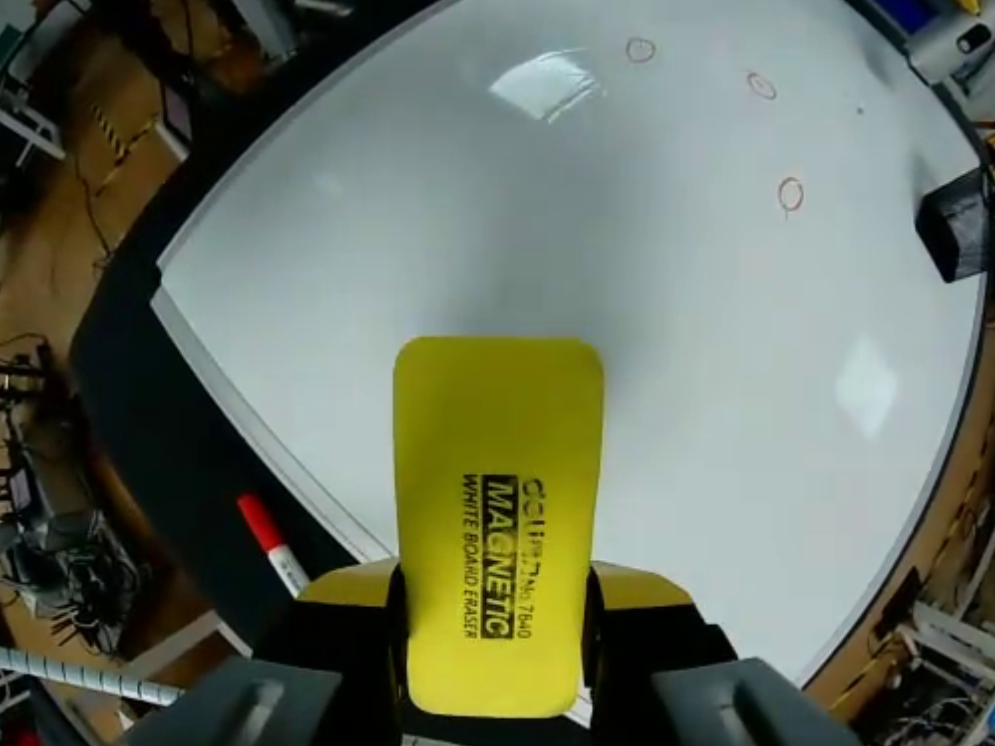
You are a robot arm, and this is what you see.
[request] Tell me the width of the yellow eraser at (499, 415) in the real world. Report lengths in centimetres. Roughly is fine.
[reply] 5
[request] Could you work out the distance between the yellow eraser at (499, 415) and the red marker at (256, 515), in centimetres? Roughly is fine.
[reply] 20
[request] Work out how far the yellow eraser at (499, 415) is from the camera's viewpoint. Report lengths in centimetres. Roughly is fine.
[reply] 10
